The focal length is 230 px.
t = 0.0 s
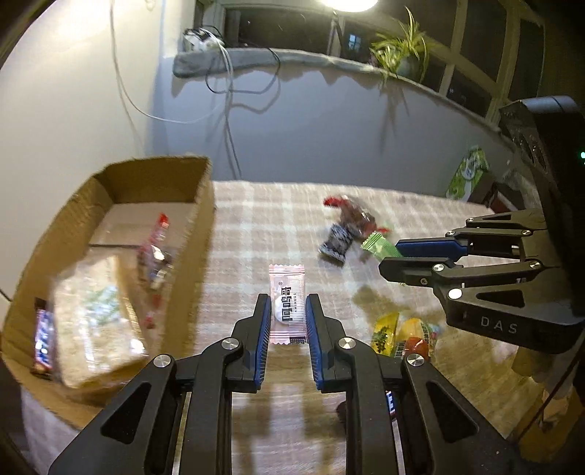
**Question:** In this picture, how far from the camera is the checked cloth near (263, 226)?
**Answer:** 9.7 in

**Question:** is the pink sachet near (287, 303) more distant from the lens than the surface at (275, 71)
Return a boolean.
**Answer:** false

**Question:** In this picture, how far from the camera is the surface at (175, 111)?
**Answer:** 20.6 in

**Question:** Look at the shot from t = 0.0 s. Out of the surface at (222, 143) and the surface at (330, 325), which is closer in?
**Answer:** the surface at (330, 325)

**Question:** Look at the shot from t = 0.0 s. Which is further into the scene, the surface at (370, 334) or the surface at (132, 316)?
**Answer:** the surface at (370, 334)

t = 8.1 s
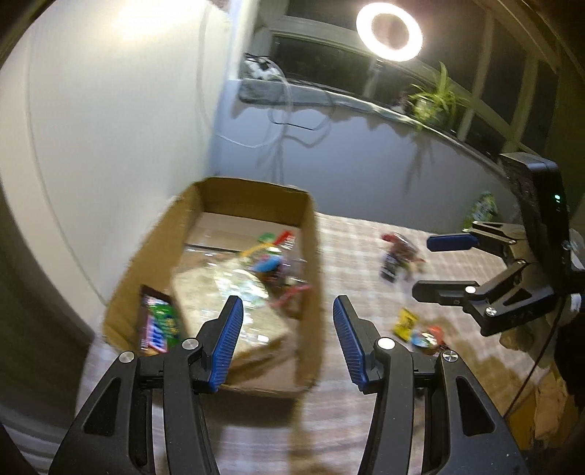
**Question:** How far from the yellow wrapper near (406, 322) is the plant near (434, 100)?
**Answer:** 31.3 in

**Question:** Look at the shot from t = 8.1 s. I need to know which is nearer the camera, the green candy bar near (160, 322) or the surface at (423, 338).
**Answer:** the green candy bar near (160, 322)

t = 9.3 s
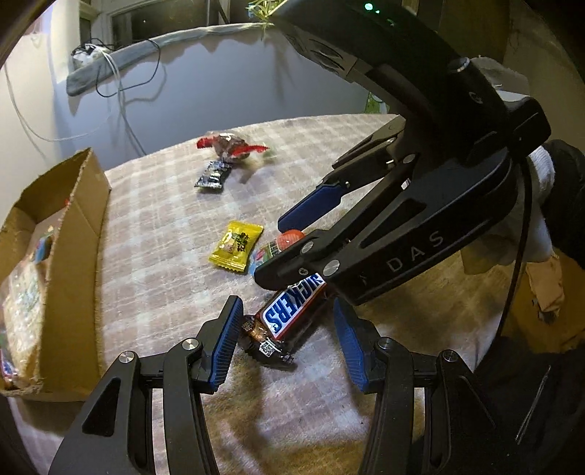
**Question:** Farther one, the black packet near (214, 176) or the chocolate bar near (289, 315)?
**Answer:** the black packet

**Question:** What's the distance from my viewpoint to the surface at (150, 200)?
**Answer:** 8.0 in

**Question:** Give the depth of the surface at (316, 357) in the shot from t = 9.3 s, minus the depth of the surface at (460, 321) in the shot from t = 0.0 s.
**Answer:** 1.9 in

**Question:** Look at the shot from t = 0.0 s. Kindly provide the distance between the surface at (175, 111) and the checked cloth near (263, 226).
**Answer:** 21.9 in

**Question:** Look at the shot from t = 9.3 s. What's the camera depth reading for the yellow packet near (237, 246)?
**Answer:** 6.5 in

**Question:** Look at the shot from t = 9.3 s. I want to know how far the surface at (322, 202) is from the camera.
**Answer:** 6.1 in

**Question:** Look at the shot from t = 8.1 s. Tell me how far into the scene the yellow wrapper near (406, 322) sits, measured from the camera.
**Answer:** 9.4 in

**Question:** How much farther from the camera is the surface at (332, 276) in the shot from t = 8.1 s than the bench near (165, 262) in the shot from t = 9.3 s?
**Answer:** 5.0 in

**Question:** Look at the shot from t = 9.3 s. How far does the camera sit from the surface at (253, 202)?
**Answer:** 8.2 in

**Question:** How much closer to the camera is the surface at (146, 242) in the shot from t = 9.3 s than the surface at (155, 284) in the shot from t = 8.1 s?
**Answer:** 1.2 in

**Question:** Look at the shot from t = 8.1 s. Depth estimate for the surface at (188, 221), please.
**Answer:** 11.2 in

